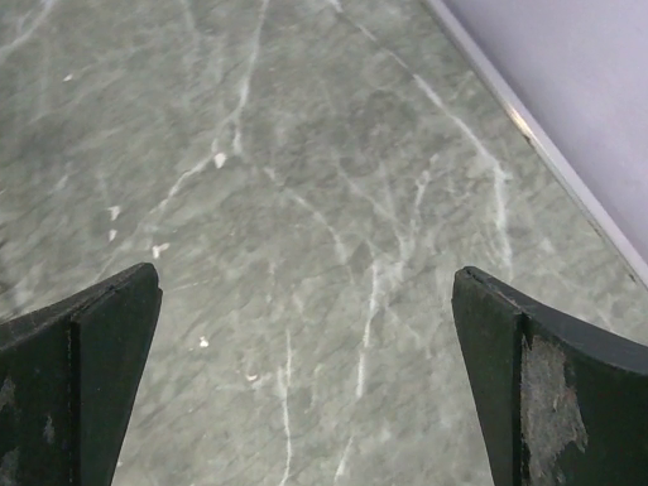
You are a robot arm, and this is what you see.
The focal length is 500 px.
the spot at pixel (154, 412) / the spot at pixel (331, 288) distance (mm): 127
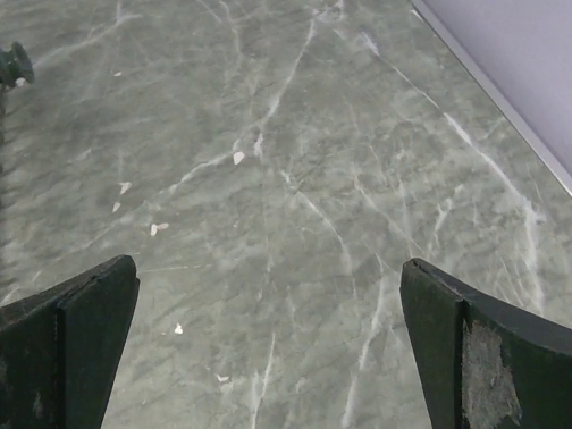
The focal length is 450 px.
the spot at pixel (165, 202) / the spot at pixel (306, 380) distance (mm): 141
